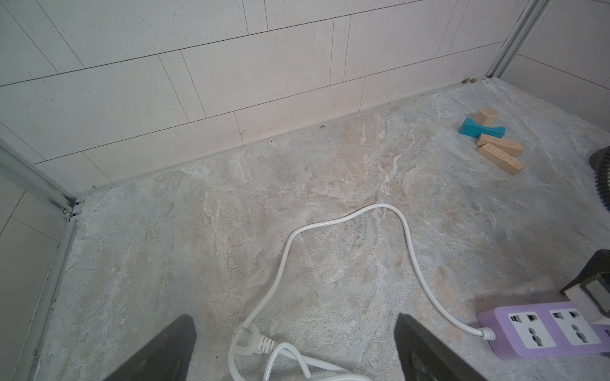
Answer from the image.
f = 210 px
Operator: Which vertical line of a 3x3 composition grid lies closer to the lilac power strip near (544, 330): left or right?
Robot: right
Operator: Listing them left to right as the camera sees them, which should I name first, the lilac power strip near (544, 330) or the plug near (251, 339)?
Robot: the plug
